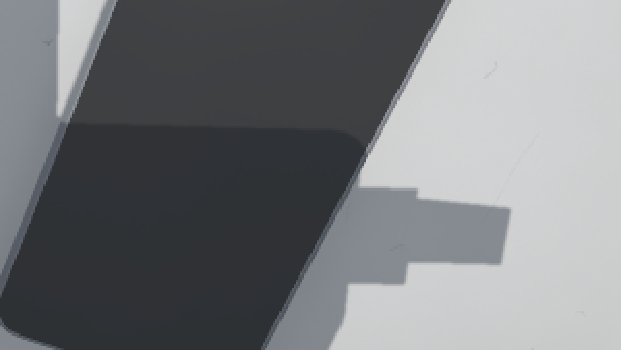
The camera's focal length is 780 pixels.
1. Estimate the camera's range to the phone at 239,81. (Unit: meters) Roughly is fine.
0.19 meters
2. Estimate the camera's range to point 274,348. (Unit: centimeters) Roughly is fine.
23 centimeters
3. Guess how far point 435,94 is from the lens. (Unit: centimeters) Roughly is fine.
21 centimeters
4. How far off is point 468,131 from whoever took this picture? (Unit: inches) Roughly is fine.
8 inches
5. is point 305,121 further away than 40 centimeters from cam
Nope
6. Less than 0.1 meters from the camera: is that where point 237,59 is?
Nope
